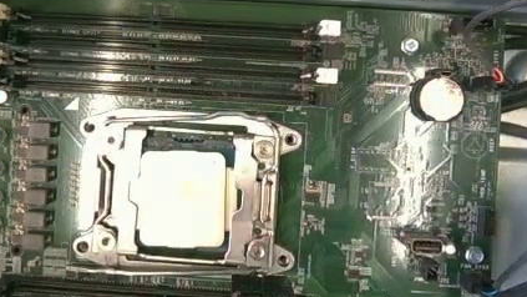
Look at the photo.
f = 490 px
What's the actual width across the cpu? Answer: 4.4 centimeters
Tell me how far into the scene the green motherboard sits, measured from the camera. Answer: 23.1 centimeters
